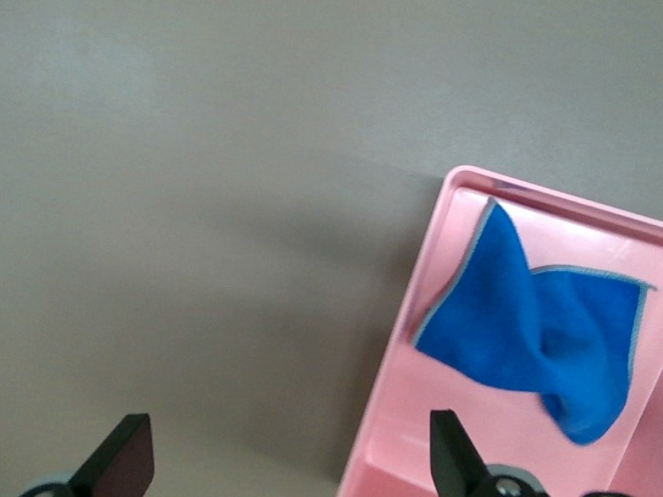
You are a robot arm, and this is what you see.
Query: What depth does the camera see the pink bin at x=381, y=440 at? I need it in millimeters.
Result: 487 millimeters from the camera.
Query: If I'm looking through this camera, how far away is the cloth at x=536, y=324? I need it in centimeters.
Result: Somewhere near 38.4 centimeters.
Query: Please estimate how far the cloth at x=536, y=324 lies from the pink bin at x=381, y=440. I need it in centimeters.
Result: I'd say 20.6 centimeters.
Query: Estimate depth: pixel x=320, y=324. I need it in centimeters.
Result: Somewhere near 48.9 centimeters.
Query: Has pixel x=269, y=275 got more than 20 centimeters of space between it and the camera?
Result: Yep.
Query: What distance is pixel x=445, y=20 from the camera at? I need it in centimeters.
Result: Approximately 42.9 centimeters.
